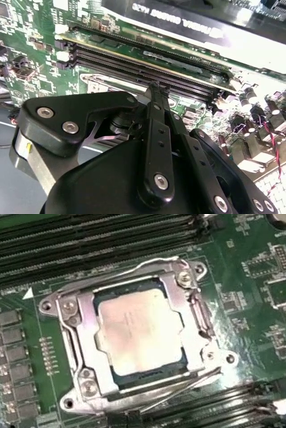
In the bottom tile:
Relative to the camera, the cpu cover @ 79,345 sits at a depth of 0.18 metres.
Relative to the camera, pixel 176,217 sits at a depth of 0.21 metres.
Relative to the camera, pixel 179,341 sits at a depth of 0.19 metres.
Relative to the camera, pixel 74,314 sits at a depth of 0.19 metres.
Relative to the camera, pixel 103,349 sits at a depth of 0.18 metres.
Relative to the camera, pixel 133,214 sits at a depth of 0.21 metres.
